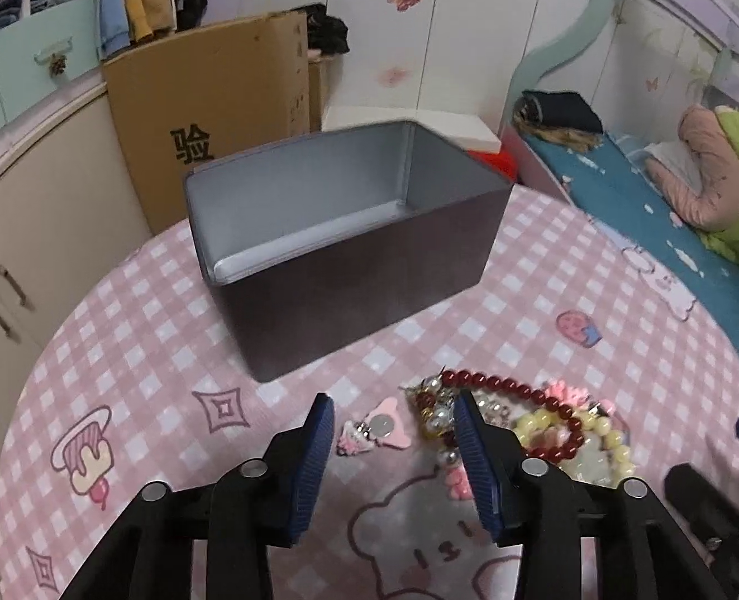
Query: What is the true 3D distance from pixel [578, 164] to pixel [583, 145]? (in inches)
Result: 6.8 in
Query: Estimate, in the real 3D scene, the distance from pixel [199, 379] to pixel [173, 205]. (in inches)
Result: 33.2 in
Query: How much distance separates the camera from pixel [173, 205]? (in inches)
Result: 31.7 in
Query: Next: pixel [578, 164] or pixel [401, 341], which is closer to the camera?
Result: pixel [401, 341]
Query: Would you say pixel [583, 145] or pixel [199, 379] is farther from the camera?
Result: pixel [583, 145]
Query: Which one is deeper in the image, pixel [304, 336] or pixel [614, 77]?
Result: pixel [614, 77]
